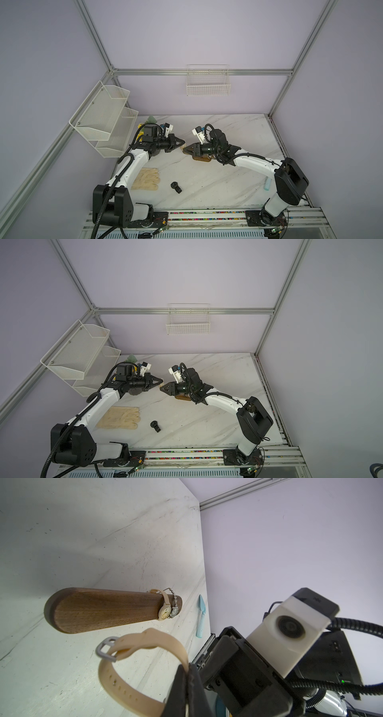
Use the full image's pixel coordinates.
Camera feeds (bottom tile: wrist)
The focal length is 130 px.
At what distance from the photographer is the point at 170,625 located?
44.7 centimetres

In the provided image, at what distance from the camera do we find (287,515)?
62.0cm

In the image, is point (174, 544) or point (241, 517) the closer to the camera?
point (174, 544)

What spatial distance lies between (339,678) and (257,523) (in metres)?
0.697

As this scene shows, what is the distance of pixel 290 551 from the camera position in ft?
2.075

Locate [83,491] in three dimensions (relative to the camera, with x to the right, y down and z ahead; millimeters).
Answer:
(-184, -173, 237)

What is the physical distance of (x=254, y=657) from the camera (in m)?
0.148

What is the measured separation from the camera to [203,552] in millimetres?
820

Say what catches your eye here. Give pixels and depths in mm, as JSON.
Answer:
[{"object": "stand", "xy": [103, 609], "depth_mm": 176}]

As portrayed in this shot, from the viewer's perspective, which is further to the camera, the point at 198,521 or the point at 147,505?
the point at 198,521

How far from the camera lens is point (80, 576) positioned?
0.227m

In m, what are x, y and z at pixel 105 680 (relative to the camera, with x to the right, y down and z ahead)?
(-0.058, 0.056, 0.094)

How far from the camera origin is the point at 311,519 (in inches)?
23.02

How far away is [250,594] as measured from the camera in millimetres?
737

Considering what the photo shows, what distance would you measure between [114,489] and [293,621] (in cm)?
38.4

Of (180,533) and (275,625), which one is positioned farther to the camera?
(180,533)

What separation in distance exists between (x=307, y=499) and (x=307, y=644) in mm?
769

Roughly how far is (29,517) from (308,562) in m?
0.872
